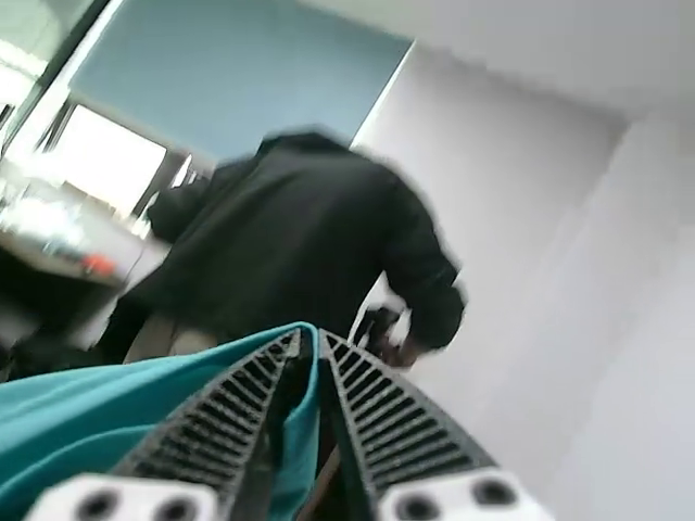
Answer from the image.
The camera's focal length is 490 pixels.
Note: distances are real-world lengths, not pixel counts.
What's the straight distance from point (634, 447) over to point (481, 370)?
0.47 m
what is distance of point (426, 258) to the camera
0.80 m
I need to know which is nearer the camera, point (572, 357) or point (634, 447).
point (634, 447)
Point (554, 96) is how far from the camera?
1.69 m
